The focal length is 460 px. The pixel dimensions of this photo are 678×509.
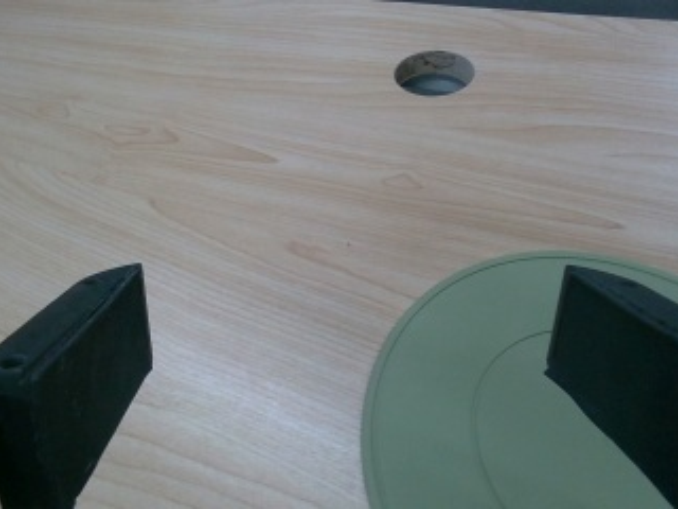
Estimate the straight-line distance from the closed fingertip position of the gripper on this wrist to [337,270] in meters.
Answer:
0.103

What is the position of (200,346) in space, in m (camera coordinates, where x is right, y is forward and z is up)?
(-0.061, 0.199, -0.040)

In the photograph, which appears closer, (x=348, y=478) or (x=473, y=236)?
(x=348, y=478)

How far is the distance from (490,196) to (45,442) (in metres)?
0.215

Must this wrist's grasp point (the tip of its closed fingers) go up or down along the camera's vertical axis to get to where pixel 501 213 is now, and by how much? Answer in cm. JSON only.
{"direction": "up", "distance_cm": 2.6}

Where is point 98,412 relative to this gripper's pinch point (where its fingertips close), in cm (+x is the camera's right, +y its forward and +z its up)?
(-4.1, -4.0, -1.9)

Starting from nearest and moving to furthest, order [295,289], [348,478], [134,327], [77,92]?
[134,327]
[348,478]
[295,289]
[77,92]

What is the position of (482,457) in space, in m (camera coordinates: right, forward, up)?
(0.048, 0.159, -0.069)

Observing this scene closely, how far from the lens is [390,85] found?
0.968 feet

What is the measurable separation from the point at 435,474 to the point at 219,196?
0.569ft

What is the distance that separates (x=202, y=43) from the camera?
352mm

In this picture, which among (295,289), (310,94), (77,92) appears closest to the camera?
(295,289)

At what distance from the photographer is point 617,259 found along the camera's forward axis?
20.3 centimetres

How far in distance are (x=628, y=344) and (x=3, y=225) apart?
30.3 cm

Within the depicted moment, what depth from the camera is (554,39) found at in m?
0.306

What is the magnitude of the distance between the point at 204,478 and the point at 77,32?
400 millimetres

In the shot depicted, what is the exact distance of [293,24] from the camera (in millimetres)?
354

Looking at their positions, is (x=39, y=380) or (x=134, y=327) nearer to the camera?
(x=39, y=380)

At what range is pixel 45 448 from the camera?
2.32 inches

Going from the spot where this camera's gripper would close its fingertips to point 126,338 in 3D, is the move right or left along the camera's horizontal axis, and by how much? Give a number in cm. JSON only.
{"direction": "left", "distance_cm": 4.0}

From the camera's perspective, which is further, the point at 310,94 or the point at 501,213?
the point at 310,94

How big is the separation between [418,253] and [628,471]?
0.110 meters

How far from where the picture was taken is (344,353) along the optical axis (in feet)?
0.628

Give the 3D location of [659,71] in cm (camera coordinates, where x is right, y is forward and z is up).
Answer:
(18.4, 27.6, 10.6)

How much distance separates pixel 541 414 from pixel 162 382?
0.148m

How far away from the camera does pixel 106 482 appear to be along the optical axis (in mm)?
169

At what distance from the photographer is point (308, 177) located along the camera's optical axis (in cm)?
25.4
